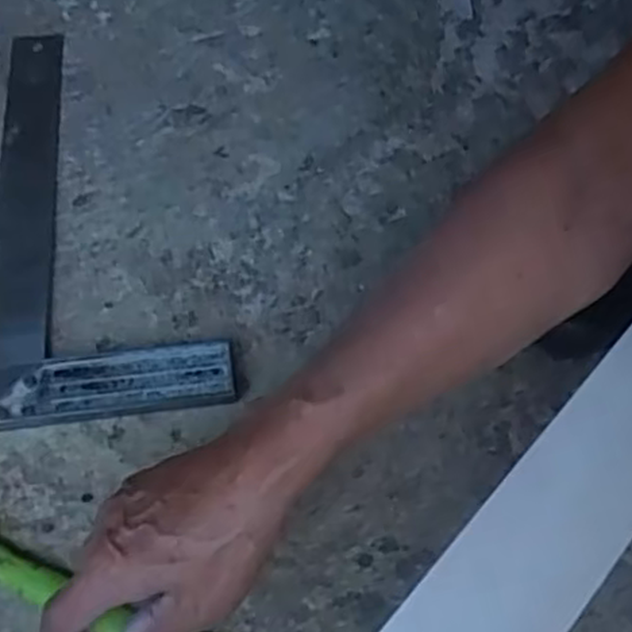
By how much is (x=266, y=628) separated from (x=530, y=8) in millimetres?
574

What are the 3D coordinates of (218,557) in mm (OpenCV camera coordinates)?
(-46, 113, 386)

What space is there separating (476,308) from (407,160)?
0.870 feet

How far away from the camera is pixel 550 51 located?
0.69 m

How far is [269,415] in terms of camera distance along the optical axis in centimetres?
39.6

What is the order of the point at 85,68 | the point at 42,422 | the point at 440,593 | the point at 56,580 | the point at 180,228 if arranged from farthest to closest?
the point at 85,68, the point at 180,228, the point at 42,422, the point at 56,580, the point at 440,593

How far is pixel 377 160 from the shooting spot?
24.40 inches

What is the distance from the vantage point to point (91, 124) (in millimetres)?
630

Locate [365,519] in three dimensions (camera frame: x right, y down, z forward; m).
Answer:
(0.030, 0.120, 0.482)

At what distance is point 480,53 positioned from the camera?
68.9 centimetres

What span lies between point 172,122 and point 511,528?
0.41m

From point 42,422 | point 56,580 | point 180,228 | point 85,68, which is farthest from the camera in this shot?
point 85,68

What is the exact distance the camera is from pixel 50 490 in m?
0.49

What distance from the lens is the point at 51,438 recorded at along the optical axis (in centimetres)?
50.4

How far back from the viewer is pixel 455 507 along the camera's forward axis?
48.6 cm

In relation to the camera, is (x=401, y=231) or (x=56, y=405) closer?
(x=56, y=405)

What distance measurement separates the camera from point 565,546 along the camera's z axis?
36.4 centimetres

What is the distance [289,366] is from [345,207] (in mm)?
135

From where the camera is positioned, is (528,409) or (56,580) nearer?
(56,580)

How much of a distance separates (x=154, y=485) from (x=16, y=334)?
177 millimetres

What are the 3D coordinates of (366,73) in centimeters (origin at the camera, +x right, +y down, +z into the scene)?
(4.3, -20.2, 66.4)

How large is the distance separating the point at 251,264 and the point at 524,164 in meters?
0.24
